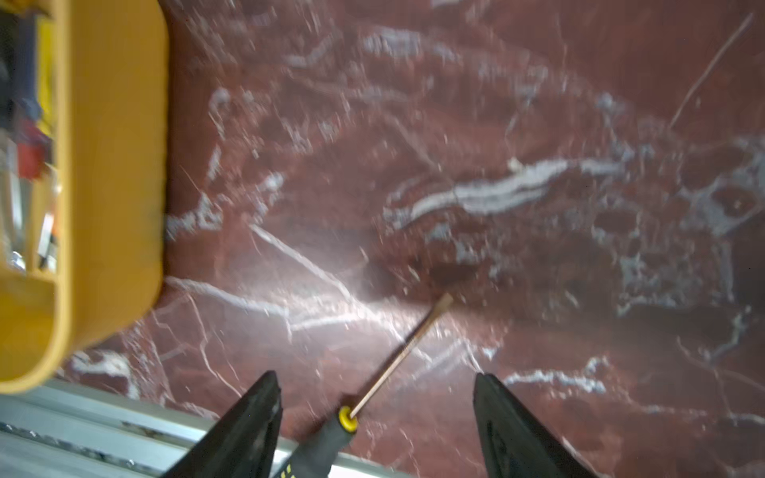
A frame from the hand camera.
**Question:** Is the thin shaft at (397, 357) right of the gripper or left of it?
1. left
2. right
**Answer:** 2.

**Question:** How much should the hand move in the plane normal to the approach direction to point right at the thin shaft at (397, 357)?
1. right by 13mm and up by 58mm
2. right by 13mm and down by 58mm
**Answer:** 2.

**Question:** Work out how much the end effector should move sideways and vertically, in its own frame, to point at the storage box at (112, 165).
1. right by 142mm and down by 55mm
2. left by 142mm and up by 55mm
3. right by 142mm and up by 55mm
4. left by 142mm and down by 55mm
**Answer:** 2.

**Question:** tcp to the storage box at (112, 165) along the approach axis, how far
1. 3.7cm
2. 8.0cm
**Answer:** 2.

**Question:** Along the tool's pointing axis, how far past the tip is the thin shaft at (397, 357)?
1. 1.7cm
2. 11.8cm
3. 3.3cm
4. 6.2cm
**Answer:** 4.

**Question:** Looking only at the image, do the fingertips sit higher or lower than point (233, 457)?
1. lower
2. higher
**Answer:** 2.

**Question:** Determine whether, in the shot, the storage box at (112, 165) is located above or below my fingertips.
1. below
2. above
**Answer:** 2.

